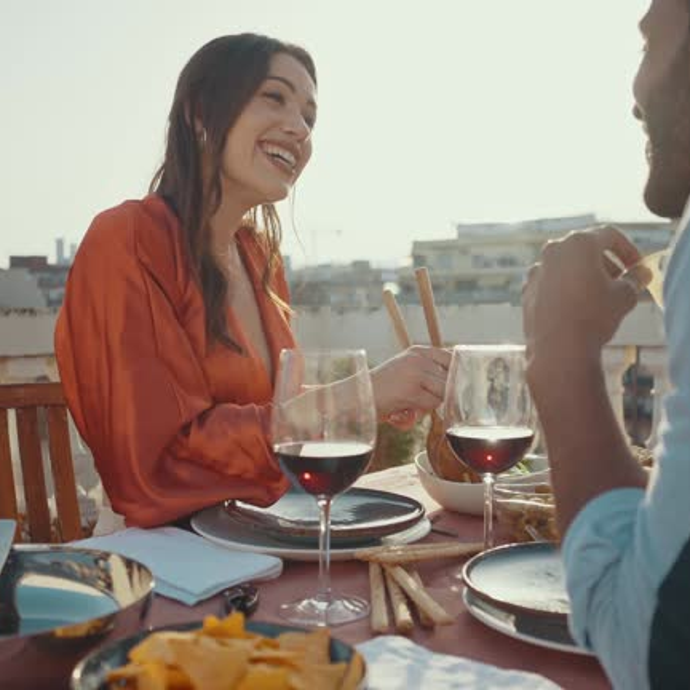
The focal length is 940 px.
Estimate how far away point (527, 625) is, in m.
1.020
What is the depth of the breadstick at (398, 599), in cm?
108.4
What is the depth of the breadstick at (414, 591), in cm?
110.4
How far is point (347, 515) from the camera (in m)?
1.500
